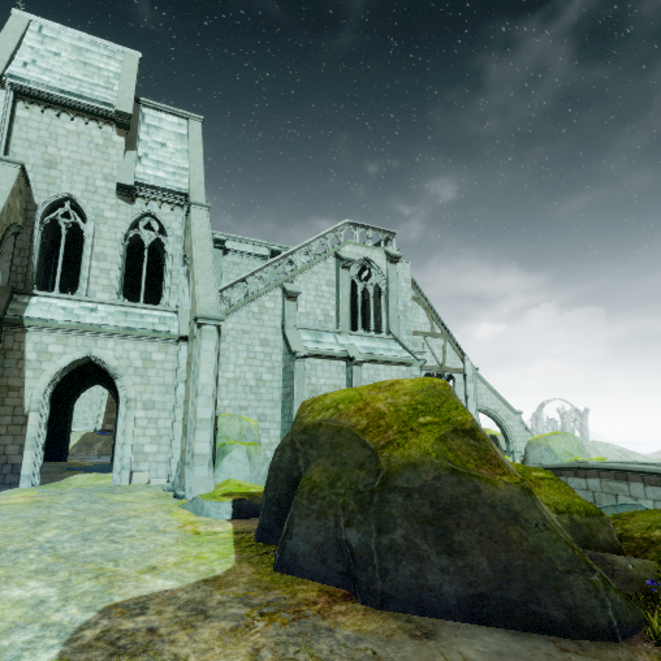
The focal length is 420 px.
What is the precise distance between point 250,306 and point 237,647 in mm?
17109

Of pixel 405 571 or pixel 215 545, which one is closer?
pixel 405 571

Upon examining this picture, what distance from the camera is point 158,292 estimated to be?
2760 centimetres

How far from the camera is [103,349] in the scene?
15570 mm

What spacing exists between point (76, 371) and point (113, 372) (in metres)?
11.4

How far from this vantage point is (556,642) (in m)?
4.55

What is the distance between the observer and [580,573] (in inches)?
199

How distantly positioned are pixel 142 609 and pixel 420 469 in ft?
13.4

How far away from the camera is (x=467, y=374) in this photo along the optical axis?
99.7 ft

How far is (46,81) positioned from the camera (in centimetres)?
1692

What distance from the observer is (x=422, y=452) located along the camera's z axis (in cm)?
636

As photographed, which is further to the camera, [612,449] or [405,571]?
[612,449]

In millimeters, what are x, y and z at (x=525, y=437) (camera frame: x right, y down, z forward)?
(14425, 8121, 32010)

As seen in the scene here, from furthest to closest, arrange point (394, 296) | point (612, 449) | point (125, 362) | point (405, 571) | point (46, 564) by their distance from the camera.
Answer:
point (612, 449), point (394, 296), point (125, 362), point (46, 564), point (405, 571)

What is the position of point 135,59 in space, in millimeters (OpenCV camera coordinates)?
(-9957, -13764, 21042)

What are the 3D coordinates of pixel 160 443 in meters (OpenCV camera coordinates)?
(-6.75, 4.49, 15.89)

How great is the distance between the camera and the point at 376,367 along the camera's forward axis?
21.9 metres

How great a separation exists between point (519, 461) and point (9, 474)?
101 ft

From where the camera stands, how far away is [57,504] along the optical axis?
35.6ft

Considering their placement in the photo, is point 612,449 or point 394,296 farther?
point 612,449

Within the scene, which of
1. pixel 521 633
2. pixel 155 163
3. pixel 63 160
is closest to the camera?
pixel 521 633

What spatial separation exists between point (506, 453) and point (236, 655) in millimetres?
31370

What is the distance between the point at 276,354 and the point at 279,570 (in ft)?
47.7
